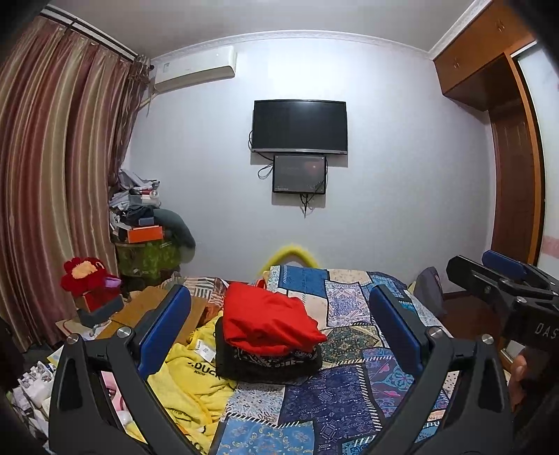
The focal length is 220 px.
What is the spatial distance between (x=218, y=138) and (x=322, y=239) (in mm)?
1183

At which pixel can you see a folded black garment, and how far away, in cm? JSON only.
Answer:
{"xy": [265, 365], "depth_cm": 42.8}

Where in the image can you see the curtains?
[59, 196]

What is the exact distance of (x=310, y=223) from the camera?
5.432ft

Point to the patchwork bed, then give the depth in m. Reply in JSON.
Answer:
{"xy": [334, 396], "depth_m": 0.346}

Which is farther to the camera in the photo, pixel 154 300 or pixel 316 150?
pixel 316 150

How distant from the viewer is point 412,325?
7.6 centimetres

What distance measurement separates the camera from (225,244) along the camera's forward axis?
1.749 metres

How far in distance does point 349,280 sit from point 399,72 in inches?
73.23

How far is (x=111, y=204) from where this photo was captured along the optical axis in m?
1.423

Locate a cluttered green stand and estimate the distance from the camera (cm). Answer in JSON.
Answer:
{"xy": [150, 255], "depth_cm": 134.9}

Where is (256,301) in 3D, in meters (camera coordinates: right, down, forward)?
(-0.059, 0.190, 0.508)

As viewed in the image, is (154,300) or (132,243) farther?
(132,243)

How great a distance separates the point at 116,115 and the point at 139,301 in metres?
1.688

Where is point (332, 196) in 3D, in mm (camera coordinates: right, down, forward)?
(399, -223, 1605)

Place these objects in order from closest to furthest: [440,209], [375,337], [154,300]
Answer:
[375,337]
[154,300]
[440,209]

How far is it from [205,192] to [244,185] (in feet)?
1.126

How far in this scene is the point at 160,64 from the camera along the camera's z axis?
1407mm

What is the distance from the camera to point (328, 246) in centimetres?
166.6

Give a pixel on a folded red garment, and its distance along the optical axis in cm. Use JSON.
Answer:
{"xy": [269, 320], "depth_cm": 41.6}

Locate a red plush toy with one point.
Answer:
(87, 277)

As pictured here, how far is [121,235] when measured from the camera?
128.7cm

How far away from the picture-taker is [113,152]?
1422 millimetres
